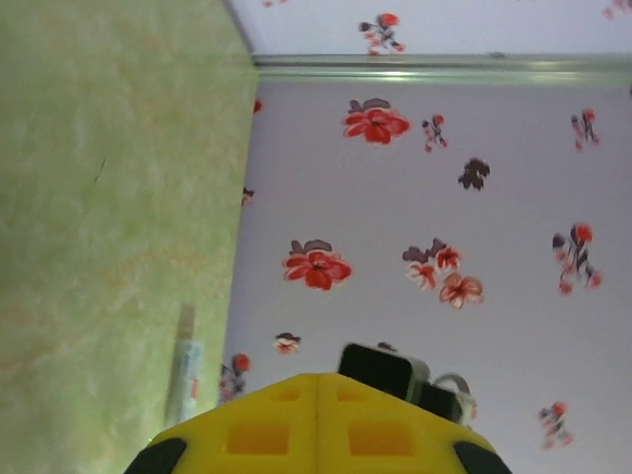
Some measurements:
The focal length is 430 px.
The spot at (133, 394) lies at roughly 44 cm from the camera.
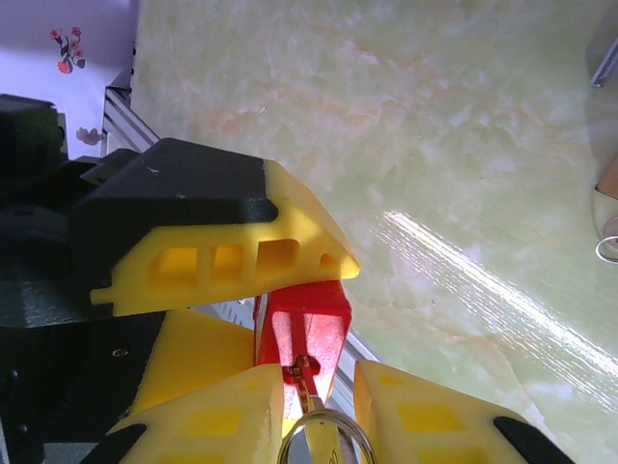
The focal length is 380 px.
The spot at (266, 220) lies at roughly 8 cm from the camera.
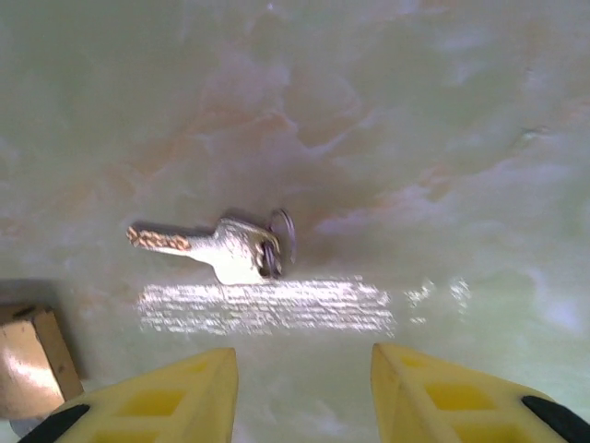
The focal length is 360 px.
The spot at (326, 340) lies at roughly 12 cm from the camera.
